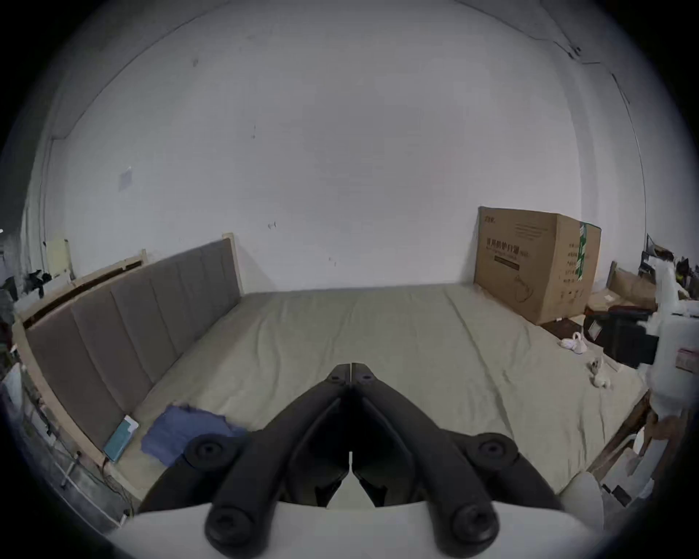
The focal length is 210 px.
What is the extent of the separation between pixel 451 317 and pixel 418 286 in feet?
1.288

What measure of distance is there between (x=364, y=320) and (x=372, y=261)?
1.448 feet

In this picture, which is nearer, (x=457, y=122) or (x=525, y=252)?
(x=525, y=252)

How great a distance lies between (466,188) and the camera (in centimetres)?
103.8

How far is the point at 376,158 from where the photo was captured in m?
0.985

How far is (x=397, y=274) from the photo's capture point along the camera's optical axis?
120.0 cm

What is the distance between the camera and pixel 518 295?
0.799 meters

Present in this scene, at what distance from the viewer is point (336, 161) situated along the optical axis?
0.985 m

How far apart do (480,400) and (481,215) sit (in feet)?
3.628

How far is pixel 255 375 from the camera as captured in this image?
529 millimetres

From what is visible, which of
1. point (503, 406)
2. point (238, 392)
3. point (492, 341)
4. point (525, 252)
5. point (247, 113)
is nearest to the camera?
point (503, 406)

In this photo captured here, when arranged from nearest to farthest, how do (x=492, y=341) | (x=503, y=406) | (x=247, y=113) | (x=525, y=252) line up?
1. (x=503, y=406)
2. (x=492, y=341)
3. (x=525, y=252)
4. (x=247, y=113)

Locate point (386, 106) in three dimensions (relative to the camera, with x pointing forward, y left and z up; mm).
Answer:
(874, -202, 969)

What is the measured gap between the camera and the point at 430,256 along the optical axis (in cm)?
117.1

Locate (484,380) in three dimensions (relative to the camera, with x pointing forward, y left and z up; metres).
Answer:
(0.456, -0.375, -0.280)

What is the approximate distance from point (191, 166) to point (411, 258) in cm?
150.3

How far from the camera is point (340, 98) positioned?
0.855 m

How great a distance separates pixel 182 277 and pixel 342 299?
0.745 m

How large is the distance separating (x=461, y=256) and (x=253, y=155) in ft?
4.513

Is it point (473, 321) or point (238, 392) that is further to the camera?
point (473, 321)

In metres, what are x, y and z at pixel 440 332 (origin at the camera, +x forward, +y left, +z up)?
(0.709, -0.337, -0.193)

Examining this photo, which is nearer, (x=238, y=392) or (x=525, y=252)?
(x=238, y=392)

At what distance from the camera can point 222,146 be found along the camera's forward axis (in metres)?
0.906
